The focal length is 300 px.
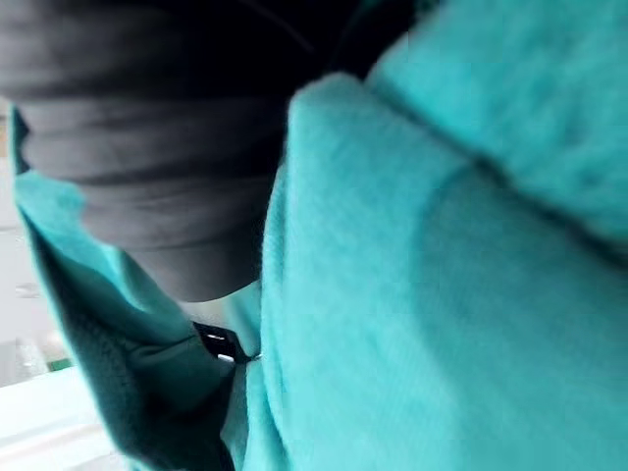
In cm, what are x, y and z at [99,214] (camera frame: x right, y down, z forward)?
(-4.9, -0.8, 7.0)

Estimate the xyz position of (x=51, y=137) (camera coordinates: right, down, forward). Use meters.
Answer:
(-0.054, -0.023, 0.063)

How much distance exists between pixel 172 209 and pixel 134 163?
1.2 centimetres

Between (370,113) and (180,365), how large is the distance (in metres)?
0.091

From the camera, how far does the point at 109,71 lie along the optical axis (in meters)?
0.052

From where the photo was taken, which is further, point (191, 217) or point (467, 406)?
point (191, 217)

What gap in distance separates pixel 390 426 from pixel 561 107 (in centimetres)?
4.4

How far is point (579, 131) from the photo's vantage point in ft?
0.090

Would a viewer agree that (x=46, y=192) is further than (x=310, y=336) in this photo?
Yes

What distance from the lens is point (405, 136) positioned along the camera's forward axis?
1.32 inches

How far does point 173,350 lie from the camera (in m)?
0.092

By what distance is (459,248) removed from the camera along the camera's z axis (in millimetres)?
31

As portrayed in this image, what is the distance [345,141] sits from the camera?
0.120ft

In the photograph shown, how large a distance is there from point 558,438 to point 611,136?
0.092 ft

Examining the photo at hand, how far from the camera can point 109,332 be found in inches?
3.40

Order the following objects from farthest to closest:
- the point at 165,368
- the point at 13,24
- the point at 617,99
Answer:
the point at 165,368 > the point at 13,24 > the point at 617,99

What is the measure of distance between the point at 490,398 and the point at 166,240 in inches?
2.48

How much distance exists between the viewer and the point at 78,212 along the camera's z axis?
0.239 feet

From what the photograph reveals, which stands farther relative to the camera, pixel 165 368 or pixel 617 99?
pixel 165 368

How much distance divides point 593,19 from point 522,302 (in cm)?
2.6

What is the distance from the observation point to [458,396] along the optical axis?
0.107 ft

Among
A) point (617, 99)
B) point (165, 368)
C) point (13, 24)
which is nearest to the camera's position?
point (617, 99)

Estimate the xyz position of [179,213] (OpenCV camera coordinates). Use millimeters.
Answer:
(-27, -7, 64)
